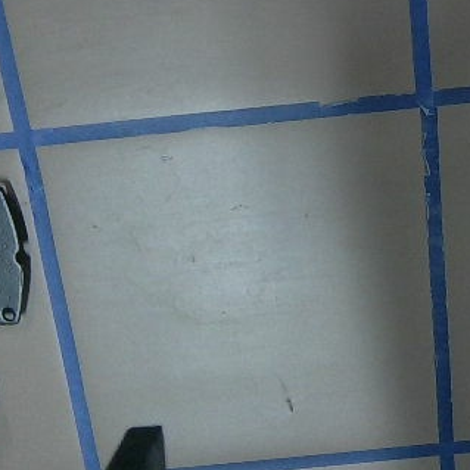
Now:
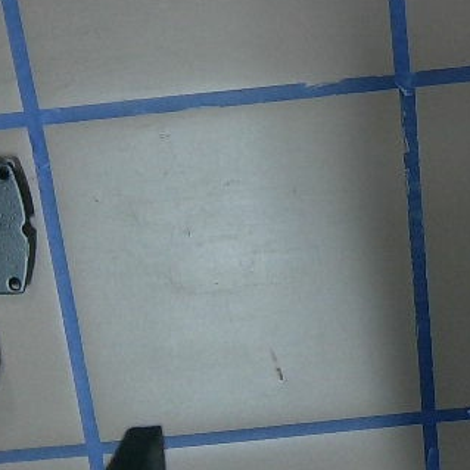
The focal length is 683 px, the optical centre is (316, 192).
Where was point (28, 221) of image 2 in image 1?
[22, 249]
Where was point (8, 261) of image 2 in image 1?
[1, 291]
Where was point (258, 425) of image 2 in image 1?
[267, 457]
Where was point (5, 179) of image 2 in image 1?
out of view
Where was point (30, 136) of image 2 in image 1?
[22, 158]
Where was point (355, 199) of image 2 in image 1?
[372, 225]
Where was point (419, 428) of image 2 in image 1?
[435, 460]
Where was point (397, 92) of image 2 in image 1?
[418, 111]
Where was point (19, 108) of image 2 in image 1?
[10, 128]
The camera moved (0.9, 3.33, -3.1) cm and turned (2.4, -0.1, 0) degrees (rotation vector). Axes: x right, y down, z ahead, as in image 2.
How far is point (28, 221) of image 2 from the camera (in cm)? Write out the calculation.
Same point in image 1: (22, 249)
Lens distortion: small
With the camera's turn undone = (22, 249) rotated by (-2.4, 0.1, 0) degrees = (22, 278)
Shift in y = 278 - 221 = 57 px
Pixels from centre = 278 - 192 = 86 px
Depth = (focal length × move down - pixels from centre × move ahead) / shift = (683 × 3.33 - 86 × (-3.1)) / 57 = (2274.39 - (-266.6)) / 57 = 2540.99 / 57 = 44.6 cm
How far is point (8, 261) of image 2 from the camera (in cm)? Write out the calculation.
Same point in image 1: (1, 291)
Lens distortion: small
With the camera's turn undone = (1, 291) rotated by (-2.4, 0.1, 0) degrees = (0, 320)
Shift in y = 320 - 261 = 59 px
Pixels from centre = 320 - 192 = 128 px
Depth = (focal length × move down - pixels from centre × move ahead) / shift = (683 × 3.33 - 128 × (-3.1)) / 59 = (2274.39 - (-396.8)) / 59 = 2671.19 / 59 = 45.3 cm
